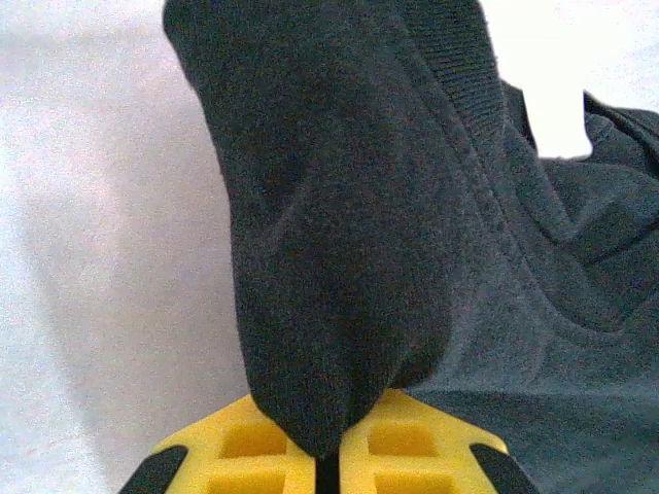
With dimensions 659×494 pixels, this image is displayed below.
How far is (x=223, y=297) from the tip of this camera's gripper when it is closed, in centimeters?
6.0

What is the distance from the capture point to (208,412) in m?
0.135

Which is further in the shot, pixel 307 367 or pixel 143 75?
pixel 143 75

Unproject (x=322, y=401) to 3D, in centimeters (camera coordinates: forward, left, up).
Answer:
(6.8, 0.0, -2.6)

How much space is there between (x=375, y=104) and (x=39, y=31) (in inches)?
3.68

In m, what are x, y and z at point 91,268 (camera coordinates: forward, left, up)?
(0.115, 0.067, -0.006)

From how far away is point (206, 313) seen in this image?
135mm

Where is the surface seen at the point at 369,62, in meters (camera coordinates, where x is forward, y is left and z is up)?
(0.086, -0.010, 0.040)

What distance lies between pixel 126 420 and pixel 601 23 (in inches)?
15.58

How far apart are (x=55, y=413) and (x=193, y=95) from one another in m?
0.102

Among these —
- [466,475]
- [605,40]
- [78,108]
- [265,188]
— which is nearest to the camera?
[466,475]

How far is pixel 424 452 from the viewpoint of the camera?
6.7 cm

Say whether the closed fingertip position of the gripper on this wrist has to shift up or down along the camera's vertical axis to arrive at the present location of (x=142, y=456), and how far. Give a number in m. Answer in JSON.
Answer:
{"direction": "down", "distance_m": 0.029}

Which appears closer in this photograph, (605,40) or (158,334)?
(158,334)

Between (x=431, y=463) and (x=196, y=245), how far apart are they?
9.9 centimetres

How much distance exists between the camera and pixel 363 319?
76 mm

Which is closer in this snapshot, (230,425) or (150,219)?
(230,425)

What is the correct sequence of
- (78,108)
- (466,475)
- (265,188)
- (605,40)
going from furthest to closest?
(605,40) → (78,108) → (265,188) → (466,475)

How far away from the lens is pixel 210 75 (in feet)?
0.310

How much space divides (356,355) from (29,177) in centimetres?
9.8

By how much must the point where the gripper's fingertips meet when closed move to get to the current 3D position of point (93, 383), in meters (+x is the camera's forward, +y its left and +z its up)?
(0.023, 0.067, -0.004)

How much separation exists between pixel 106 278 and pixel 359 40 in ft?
0.309

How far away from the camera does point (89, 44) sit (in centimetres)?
11.4

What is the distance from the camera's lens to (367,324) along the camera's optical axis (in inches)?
2.98

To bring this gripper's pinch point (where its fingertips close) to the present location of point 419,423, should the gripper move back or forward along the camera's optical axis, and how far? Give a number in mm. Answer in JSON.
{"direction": "back", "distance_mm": 23}

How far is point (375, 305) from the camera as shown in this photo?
77mm

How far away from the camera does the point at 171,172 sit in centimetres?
12.7
